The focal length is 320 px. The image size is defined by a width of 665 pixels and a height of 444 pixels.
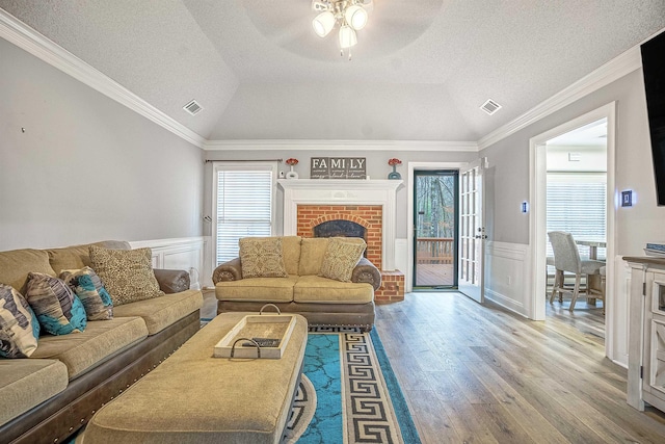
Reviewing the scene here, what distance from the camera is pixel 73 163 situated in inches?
110

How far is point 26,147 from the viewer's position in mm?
2369

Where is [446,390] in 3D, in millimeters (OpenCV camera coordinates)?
(777, 1150, 2174)

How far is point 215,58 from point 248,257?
2.36m

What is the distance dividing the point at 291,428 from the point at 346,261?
1.92 m

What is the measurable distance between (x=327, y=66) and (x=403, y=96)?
1.26 meters

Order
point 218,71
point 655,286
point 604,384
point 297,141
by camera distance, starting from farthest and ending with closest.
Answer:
point 297,141 → point 218,71 → point 604,384 → point 655,286

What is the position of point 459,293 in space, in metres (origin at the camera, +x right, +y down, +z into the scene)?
(2.10, 1.18, 5.25)

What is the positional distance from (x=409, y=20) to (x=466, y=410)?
324cm

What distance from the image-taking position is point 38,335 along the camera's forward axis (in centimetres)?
173

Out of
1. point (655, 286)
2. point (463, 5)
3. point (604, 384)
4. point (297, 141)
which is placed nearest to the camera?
point (655, 286)

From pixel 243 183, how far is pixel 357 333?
3282 mm

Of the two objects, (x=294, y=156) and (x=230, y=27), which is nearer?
(x=230, y=27)

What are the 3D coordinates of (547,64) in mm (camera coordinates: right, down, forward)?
(2082, -1522, 3088)

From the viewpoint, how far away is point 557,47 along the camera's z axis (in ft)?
9.41

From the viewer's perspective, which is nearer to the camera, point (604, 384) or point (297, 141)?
point (604, 384)

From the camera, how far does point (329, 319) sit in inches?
128

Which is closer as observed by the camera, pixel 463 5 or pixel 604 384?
pixel 604 384

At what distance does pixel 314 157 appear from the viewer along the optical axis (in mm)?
5305

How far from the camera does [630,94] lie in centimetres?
259

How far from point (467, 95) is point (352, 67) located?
160 cm

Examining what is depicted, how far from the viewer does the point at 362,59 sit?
3738mm

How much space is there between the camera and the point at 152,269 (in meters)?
2.80
